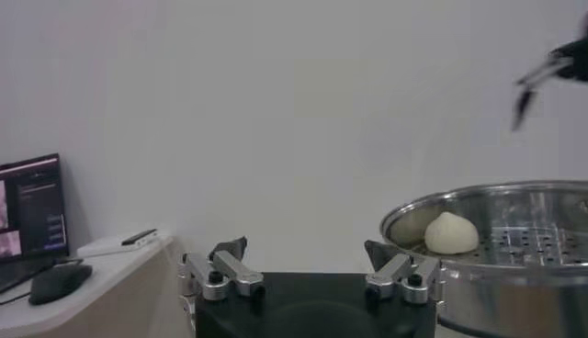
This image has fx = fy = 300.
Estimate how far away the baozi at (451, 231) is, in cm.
46.5
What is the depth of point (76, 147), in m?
0.748
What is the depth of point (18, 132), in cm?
75.6
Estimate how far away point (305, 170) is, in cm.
70.4
